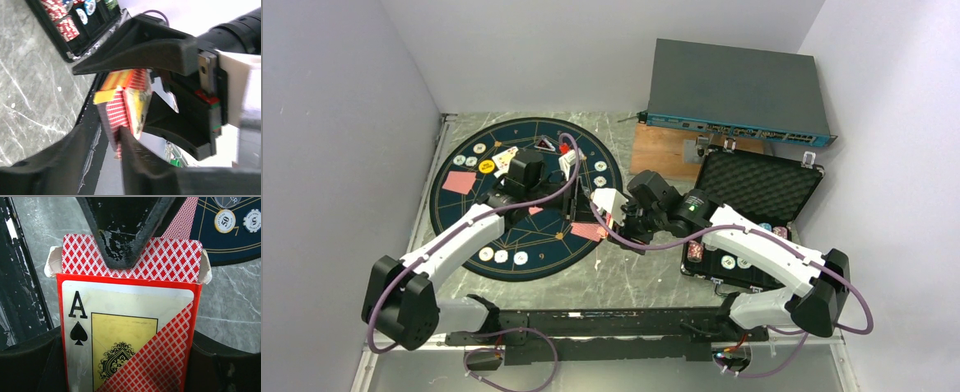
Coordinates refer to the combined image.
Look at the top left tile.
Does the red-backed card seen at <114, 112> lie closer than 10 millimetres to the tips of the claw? no
